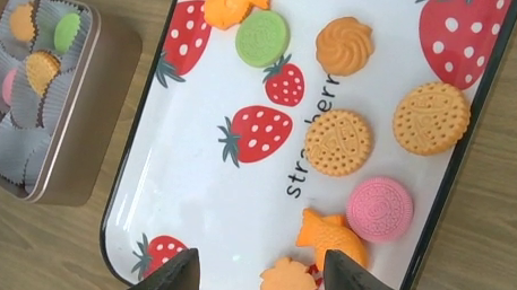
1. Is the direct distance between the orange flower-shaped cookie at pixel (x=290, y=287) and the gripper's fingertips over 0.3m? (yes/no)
no
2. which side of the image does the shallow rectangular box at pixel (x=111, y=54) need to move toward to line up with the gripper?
right
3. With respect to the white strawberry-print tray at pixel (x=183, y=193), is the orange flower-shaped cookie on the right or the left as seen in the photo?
right
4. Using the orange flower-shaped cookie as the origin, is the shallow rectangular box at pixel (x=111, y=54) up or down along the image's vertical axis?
up
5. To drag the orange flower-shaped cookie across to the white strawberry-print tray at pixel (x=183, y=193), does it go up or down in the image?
up
